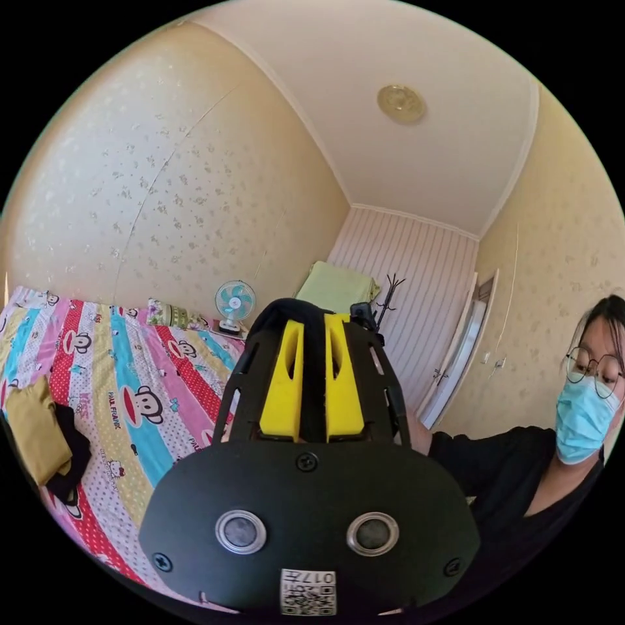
The surface at (204, 180) farther than the surface at (384, 455) by?
[A] 214 centimeters
[B] 107 centimeters
[C] 76 centimeters
[D] 151 centimeters
[B] 107 centimeters
So is the surface at (215, 272) further from the camera than 320 centimeters, would you say?
[A] Yes
[B] No
[B] No
Using depth, how far is the surface at (204, 180) from the surface at (185, 218)?
[A] 70 centimeters
[B] 35 centimeters
[B] 35 centimeters
